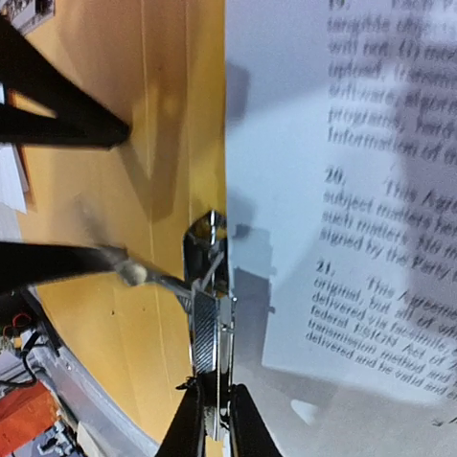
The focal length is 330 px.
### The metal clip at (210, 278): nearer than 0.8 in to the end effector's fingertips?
No.

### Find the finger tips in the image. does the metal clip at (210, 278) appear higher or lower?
Higher.

